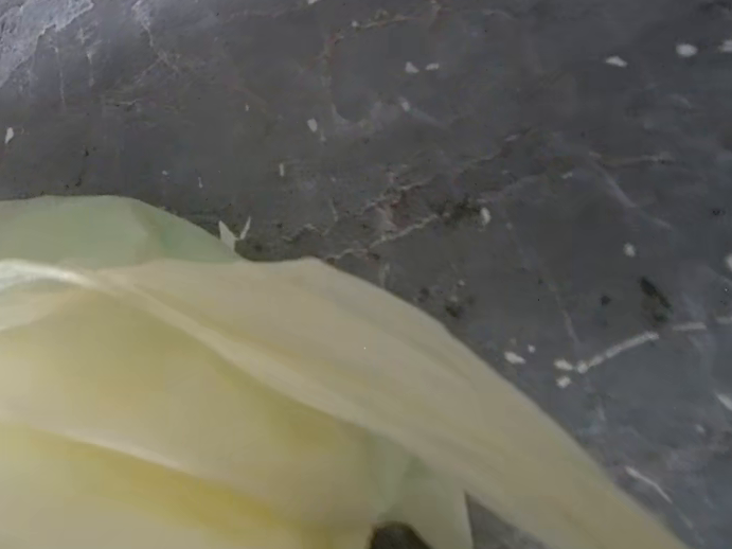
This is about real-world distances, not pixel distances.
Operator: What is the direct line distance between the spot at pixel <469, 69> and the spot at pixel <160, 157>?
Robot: Around 102 millimetres, point to point.
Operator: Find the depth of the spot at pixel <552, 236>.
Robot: About 201 millimetres from the camera.
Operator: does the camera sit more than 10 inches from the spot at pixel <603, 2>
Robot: No
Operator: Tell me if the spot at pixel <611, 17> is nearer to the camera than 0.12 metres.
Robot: No
